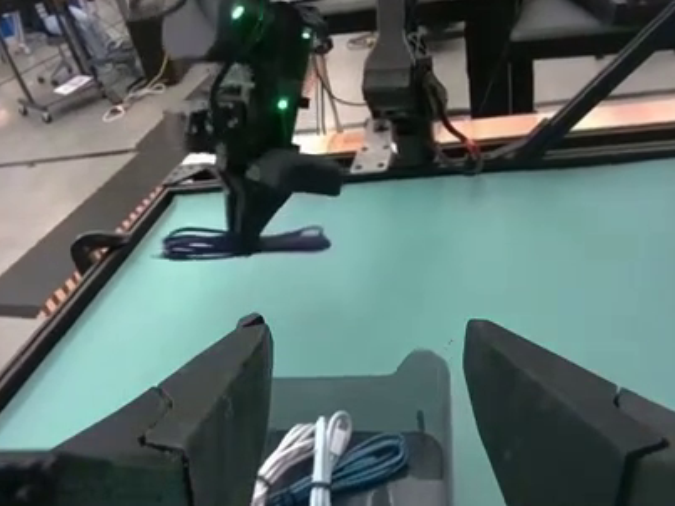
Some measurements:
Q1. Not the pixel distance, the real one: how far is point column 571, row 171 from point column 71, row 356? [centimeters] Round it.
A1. Just about 65 cm.

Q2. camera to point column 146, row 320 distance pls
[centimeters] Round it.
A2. I'd say 60 cm.

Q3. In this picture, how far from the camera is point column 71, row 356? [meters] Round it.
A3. About 0.58 m.

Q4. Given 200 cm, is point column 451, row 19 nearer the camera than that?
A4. Yes.

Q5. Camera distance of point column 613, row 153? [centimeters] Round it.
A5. Close to 71 cm.

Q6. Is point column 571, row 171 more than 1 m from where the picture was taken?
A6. No.

